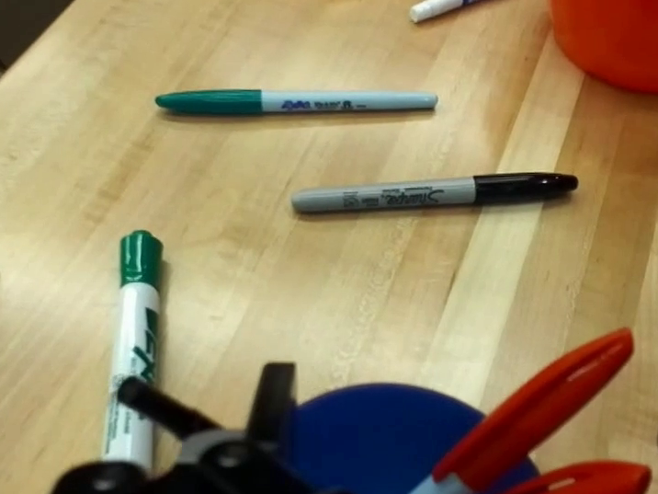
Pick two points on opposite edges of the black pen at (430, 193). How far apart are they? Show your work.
Actual size ≈ 13.5 cm
Edge pixels: (292, 203), (577, 183)
Apparent size = √((577 − 292)² + (203 − 183)²) = 286 px
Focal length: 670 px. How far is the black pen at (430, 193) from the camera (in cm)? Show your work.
Distance from the camera = focal length × actual size / apparent size = 670 × 13.5 / 286 = 31.6 cm
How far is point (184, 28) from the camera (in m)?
0.379
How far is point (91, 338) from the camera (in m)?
0.285
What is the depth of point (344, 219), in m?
0.320
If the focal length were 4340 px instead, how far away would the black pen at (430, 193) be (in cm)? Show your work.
Distance from the camera = focal length × actual size / apparent size = 4340 × 13.5 / 286 = 204.9 cm
